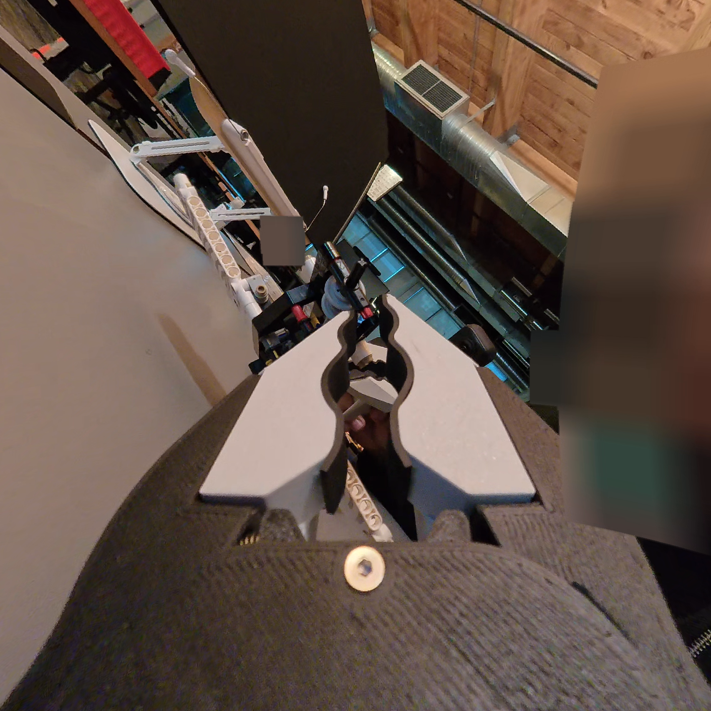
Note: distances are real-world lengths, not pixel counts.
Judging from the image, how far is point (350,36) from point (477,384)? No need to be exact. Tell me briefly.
Close to 61 centimetres.
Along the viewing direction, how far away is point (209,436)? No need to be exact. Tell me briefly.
About 8 centimetres.
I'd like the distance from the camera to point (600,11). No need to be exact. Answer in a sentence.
I'd estimate 209 centimetres.
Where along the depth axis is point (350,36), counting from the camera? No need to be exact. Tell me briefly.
Roughly 47 centimetres from the viewpoint.
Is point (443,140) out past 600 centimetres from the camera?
No.
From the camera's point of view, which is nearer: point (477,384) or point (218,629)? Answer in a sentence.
Point (218,629) is closest.
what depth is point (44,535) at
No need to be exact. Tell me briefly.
Close to 10 centimetres.
